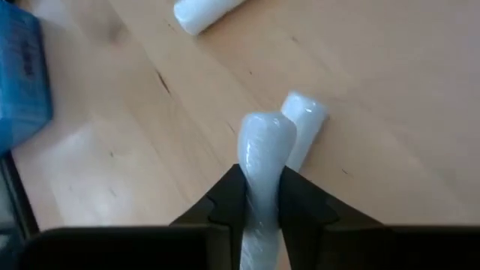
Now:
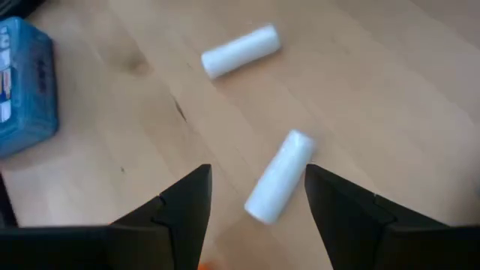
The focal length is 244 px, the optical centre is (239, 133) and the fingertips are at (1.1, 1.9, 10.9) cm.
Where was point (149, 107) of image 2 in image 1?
[132, 80]
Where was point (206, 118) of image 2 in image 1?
[190, 86]
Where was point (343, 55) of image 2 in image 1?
out of view
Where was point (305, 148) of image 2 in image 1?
[310, 115]
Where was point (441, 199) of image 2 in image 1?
out of view
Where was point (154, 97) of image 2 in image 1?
[136, 68]
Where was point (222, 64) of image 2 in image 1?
[200, 14]
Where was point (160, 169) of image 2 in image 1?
[147, 150]
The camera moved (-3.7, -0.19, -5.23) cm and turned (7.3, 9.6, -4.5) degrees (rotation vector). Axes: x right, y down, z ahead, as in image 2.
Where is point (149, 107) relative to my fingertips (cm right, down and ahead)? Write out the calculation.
In image 1: (132, 80)
Lens distortion: small
With the camera's turn undone = (132, 80) rotated by (-7.3, -9.6, 4.5) degrees = (86, 98)
Disparity in x = 86 - 149 = -63 px
Pixels from centre = 86 - 239 = -153 px
Depth = (focal length * move right - pixels from centre * move ahead) / disparity = (244 * (-3.7) - (-153) * (-5.23)) / (-63) = (-902.8 - 800.19) / (-63) = -1702.99 / (-63) = 27.0 cm
Right of the camera = (x - centre x) * depth / focal length = (149 - 239) * 27.0 / 244 = -10.0 cm
Down from the camera = (y - centre y) * depth / focal length = (107 - 133) * 27.0 / 244 = -2.9 cm
Offset = (right, down, depth) - fingertips = (-10.0, -2.9, 27.0) - (1.1, 1.9, 10.9) = (-11.1, -4.8, 16.1) cm
Would closing now pinch that exact spot? no
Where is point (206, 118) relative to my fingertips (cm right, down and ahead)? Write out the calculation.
In image 1: (190, 86)
Lens distortion: small
With the camera's turn undone = (190, 86) rotated by (-7.3, -9.6, 4.5) degrees = (150, 111)
Disparity in x = 150 - 206 = -56 px
Pixels from centre = 150 - 239 = -89 px
Depth = (focal length * move right - pixels from centre * move ahead) / disparity = (244 * (-3.7) - (-89) * (-5.23)) / (-56) = (-902.8 - 465.47) / (-56) = -1368.27 / (-56) = 24.4 cm
Right of the camera = (x - centre x) * depth / focal length = (206 - 239) * 24.4 / 244 = -3.3 cm
Down from the camera = (y - centre y) * depth / focal length = (118 - 133) * 24.4 / 244 = -1.5 cm
Offset = (right, down, depth) - fingertips = (-3.3, -1.5, 24.4) - (1.1, 1.9, 10.9) = (-4.4, -3.4, 13.5) cm
Would closing now pinch that exact spot? no
